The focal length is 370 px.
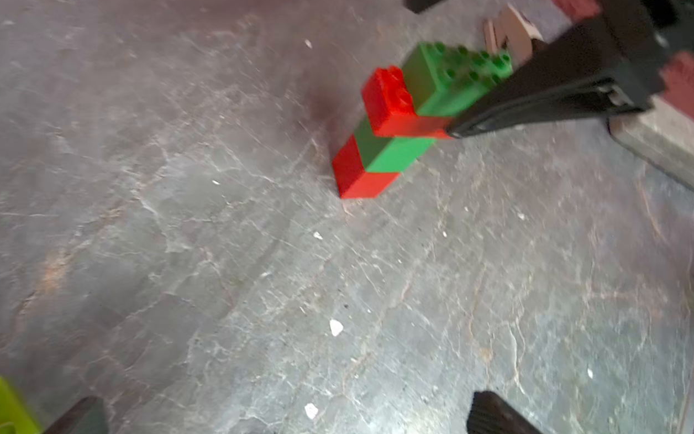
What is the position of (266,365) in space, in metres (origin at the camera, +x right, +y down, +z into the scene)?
(-0.049, 0.082, 0.217)

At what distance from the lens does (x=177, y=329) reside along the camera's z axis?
20.1 centimetres

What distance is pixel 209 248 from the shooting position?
227mm

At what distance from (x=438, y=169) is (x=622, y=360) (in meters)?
0.208

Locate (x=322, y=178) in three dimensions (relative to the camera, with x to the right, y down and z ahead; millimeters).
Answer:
(-21, -28, 288)

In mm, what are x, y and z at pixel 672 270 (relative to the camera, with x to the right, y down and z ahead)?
(325, 49, 440)

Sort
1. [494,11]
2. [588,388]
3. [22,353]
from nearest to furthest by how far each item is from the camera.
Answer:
[22,353]
[588,388]
[494,11]

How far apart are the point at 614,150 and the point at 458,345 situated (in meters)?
0.355

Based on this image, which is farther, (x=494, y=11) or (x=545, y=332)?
(x=494, y=11)

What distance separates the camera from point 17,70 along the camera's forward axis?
8.32 inches

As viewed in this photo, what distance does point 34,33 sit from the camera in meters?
0.226

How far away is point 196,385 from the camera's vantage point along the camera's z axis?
0.642ft

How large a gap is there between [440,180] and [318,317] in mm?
169

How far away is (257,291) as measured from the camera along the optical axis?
231 millimetres

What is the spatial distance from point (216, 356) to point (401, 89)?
17.7cm

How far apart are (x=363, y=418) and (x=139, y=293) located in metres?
0.149

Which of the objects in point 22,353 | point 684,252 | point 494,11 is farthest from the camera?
point 494,11

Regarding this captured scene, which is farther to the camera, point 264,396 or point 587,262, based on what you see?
point 587,262

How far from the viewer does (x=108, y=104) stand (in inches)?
9.12

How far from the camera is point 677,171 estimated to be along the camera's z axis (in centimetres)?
51.6

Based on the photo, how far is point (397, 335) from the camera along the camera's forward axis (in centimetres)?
26.5

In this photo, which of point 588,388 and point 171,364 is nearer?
point 171,364

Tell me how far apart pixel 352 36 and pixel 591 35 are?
0.269 metres
